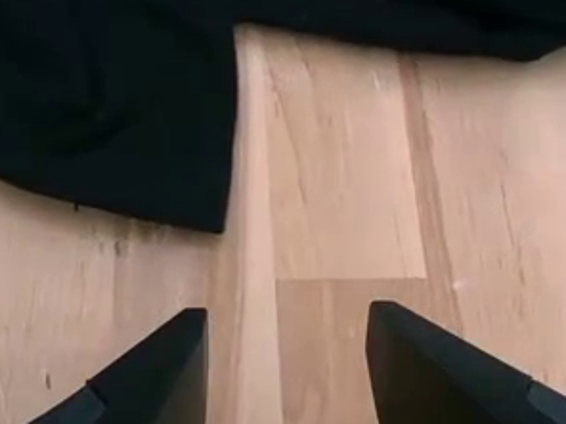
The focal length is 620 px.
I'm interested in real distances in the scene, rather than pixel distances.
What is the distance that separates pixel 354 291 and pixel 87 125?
0.093 metres

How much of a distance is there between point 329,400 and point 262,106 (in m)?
0.093

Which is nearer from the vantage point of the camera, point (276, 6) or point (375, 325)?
point (375, 325)

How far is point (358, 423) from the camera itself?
6.69 inches

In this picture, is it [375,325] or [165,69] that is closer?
[375,325]

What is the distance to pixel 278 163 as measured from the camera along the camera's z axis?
0.194 m

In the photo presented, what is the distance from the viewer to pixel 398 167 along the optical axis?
0.661ft

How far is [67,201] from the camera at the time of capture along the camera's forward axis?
0.583 feet

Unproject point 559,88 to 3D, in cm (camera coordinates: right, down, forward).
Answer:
(9.6, -4.3, 22.4)

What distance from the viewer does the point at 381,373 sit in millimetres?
98

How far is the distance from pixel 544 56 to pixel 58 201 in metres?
0.174

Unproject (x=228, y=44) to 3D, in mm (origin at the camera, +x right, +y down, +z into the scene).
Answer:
(-18, -54, 202)

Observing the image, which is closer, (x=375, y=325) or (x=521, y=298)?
(x=375, y=325)

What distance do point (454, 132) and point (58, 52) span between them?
12.9 cm

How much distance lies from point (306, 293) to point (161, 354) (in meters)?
0.101

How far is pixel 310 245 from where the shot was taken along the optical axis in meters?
0.186

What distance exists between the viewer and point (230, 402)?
0.544 ft

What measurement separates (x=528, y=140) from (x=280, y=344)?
110mm

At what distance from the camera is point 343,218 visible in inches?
7.54

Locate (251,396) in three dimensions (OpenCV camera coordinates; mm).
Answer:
(-9, 50, 167)

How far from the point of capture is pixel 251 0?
20.6 centimetres
